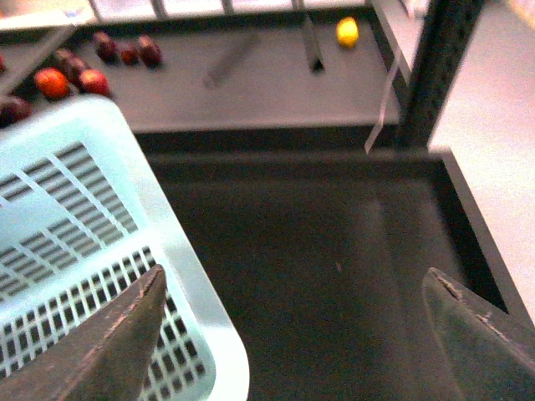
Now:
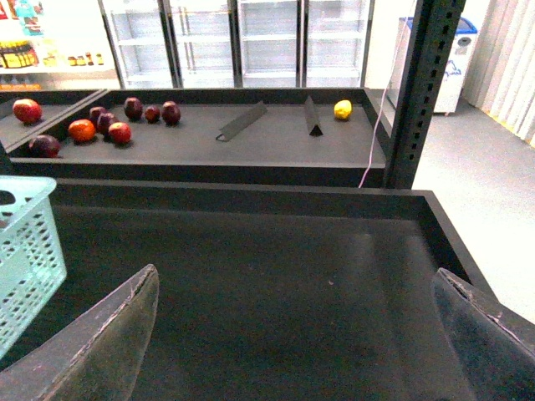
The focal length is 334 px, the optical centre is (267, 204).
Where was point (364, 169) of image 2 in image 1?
[375, 125]
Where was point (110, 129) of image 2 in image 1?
[84, 81]
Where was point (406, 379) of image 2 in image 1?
[417, 378]
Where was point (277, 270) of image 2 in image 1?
[282, 255]
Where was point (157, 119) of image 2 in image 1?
[136, 60]
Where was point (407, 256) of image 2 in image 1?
[420, 229]
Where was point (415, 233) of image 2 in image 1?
[429, 200]
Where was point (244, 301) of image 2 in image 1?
[250, 295]
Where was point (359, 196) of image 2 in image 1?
[368, 162]
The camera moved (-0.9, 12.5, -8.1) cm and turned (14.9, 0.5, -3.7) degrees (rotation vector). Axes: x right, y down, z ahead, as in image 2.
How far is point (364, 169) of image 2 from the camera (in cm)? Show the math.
Match in image 1: (375, 125)
Lens distortion: small
Without the rotation = (375, 125) rotated by (-14.9, -0.5, 3.7) degrees = (371, 220)
Parallax in y = 220 - 169 = 51 px
Pixels from centre = 220 - 204 = 16 px
Depth = (focal length × move down - pixels from centre × move ahead) / parallax = (334 × 12.5 - 16 × (-8.1)) / 51 = (4175 - (-129.6)) / 51 = 4304.6 / 51 = 84.4 cm
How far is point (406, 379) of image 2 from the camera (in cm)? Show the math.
Match in image 1: (417, 378)
Lens distortion: small
Without the rotation = (417, 378) rotated by (-14.9, -0.5, 3.7) degrees = (427, 520)
Parallax in y = 520 - 379 = 141 px
Pixels from centre = 520 - 204 = 316 px
Depth = (focal length × move down - pixels from centre × move ahead) / parallax = (334 × 12.5 - 316 × (-8.1)) / 141 = (4175 - (-2559.6)) / 141 = 6734.6 / 141 = 47.8 cm
